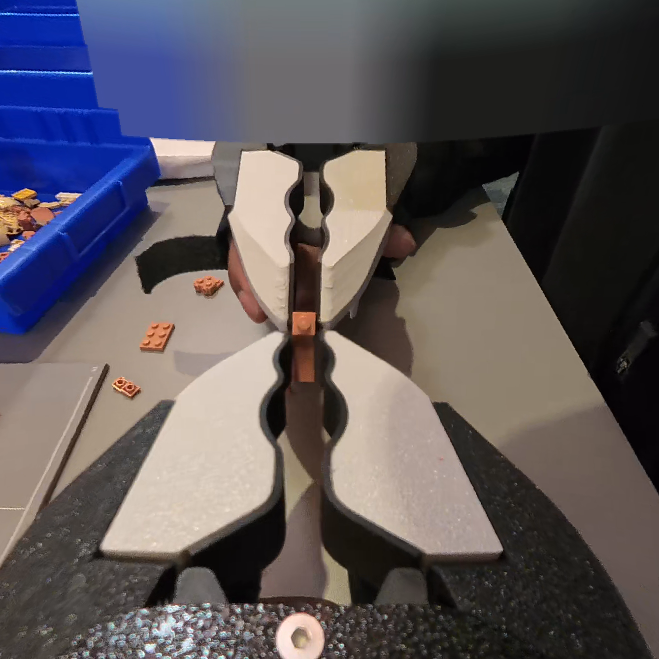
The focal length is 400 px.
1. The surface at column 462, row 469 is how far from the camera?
Approx. 3.0 in
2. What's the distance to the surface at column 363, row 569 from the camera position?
Approx. 2.6 in
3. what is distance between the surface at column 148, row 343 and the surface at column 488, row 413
Approx. 8.4 in
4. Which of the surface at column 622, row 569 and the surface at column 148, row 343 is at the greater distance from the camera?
The surface at column 148, row 343
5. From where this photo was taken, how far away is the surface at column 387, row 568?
Approx. 2.5 in
